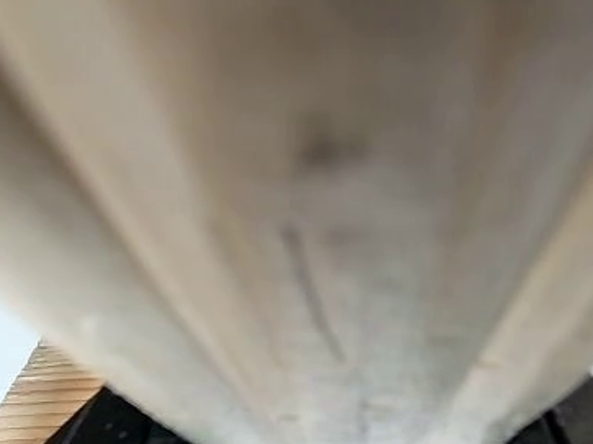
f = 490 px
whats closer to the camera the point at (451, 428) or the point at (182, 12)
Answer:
point at (182, 12)
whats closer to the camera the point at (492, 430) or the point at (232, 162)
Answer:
point at (232, 162)
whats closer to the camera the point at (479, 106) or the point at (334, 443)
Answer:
point at (479, 106)
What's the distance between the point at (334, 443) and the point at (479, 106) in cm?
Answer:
4.8
